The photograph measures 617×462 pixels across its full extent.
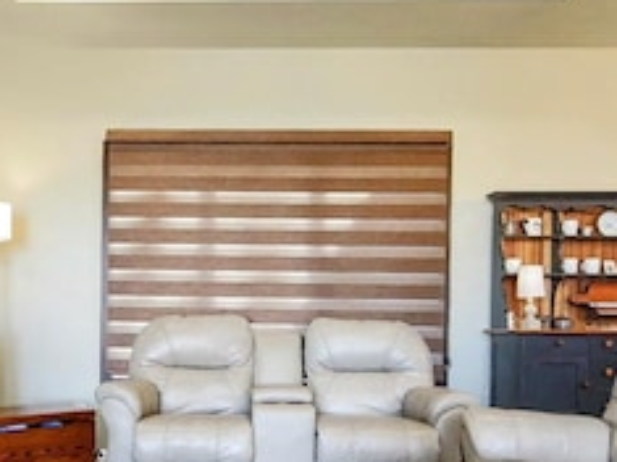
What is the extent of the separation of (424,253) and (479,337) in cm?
68

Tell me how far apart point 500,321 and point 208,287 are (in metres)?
1.89

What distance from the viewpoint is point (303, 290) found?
4.64 metres

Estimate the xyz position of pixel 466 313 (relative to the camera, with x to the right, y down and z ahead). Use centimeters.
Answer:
(102, 59, 475)

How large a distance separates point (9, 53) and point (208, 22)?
1417 mm

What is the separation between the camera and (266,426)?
3.35 metres

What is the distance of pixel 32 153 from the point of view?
15.1ft

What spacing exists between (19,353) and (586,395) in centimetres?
361

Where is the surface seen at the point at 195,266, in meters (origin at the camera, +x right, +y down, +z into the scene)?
(-0.77, 0.26, 4.58)

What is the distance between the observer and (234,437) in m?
3.28

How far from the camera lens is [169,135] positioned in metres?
4.66

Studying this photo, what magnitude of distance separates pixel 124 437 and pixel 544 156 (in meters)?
3.34

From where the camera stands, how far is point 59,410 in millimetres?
3610

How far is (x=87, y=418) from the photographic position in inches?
143

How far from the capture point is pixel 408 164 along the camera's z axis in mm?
4826

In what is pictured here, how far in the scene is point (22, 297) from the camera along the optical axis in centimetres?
447

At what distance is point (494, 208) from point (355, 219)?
0.89m

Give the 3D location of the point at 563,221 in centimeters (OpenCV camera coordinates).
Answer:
(160, -1, 476)
